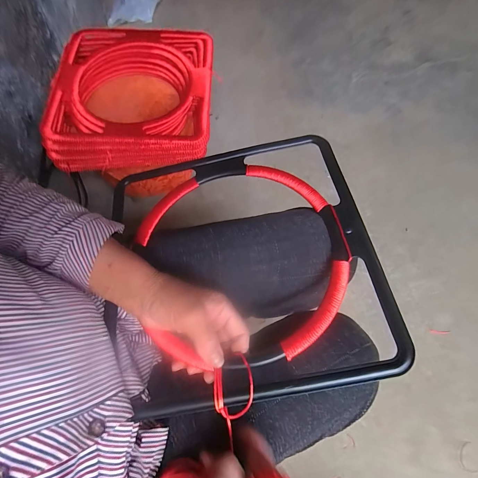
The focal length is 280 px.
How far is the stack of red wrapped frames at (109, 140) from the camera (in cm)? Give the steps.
Edges: (46, 103), (210, 103)
True span: about 37.5 cm
Span in pixels = 210 - 46 = 164 px
Depth = focal length * true span / span in pixels = 280 * 37.5 / 164 = 64.0 cm
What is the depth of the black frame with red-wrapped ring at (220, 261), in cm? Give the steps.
Edges: (277, 140), (275, 397)
True span: about 31.6 cm
Span in pixels = sqrt((277 - 275)^2 + (397 - 140)^2) = 257 px
Depth = focal length * true span / span in pixels = 280 * 31.6 / 257 = 34.4 cm
